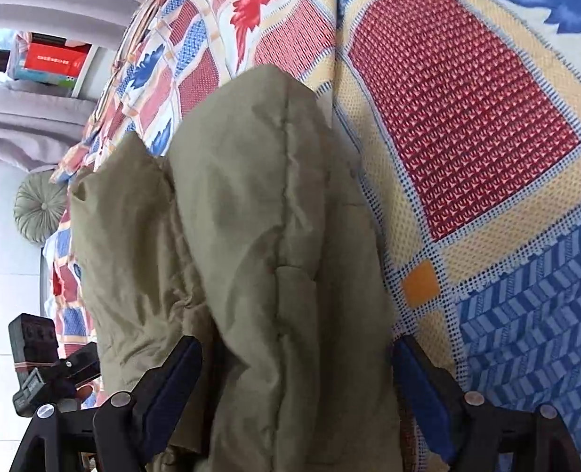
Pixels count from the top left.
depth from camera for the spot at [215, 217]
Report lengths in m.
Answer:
The spot at [215, 217] sits about 0.11m away.
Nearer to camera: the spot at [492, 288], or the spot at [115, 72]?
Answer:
Pretty sure it's the spot at [492, 288].
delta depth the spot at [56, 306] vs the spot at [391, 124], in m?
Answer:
It's 0.65m deeper.
